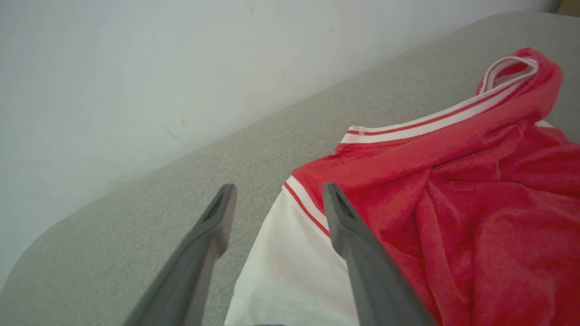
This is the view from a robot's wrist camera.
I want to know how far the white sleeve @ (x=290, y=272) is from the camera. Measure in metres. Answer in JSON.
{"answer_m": 0.173}
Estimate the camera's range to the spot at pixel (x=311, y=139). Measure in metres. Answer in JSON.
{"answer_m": 0.282}
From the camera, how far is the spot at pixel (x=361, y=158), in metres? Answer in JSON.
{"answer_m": 0.204}
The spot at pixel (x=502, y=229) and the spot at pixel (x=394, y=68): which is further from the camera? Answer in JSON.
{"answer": "spot at pixel (x=394, y=68)"}
